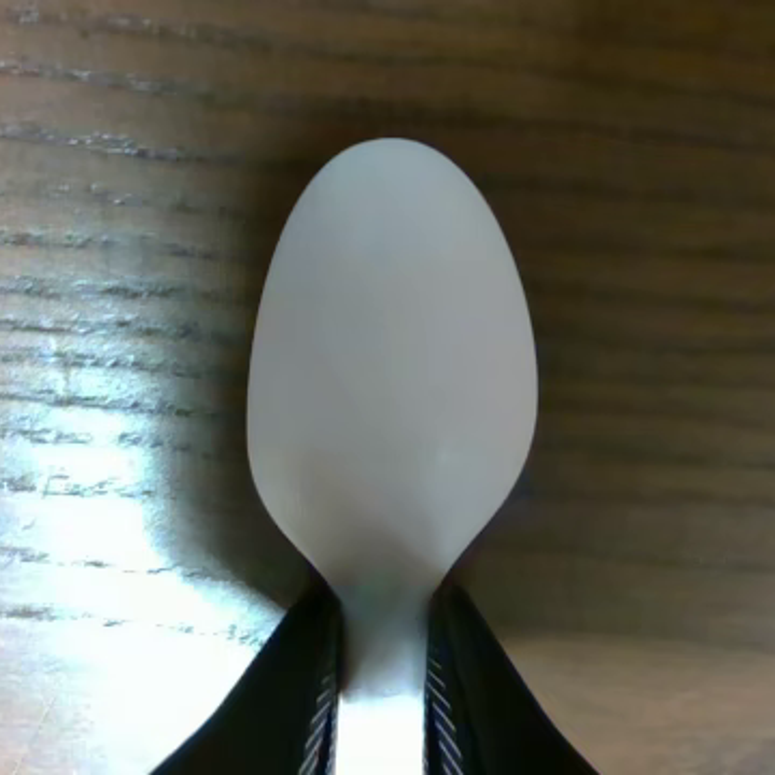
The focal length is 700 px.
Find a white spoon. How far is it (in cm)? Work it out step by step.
Pixel: (395, 351)
Edges: (250, 457), (524, 457)
Span in pixels = 524 - 250 = 274 px
True span ~ 3.3 cm
Distance = focal length * true span / span in pixels = 700 * 3.3 / 274 = 8.4 cm
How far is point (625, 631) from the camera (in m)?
0.10
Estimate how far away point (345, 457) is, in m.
0.09
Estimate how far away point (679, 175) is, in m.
0.08
